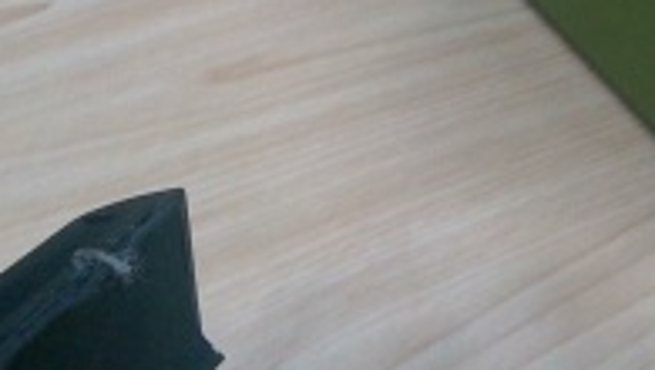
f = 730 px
[request] how far away is the surface at (364, 260) from the camera in this shot
[reply] The camera is 17.4 centimeters from the surface at (364, 260).
[request] Check which of the surface at (109, 348) and the surface at (445, 327) is farther from the camera.
[reply] It would be the surface at (445, 327).
[request] Judging from the image, how far is the surface at (364, 260) from the surface at (300, 206)?
[reply] The distance is about 2.3 centimeters.
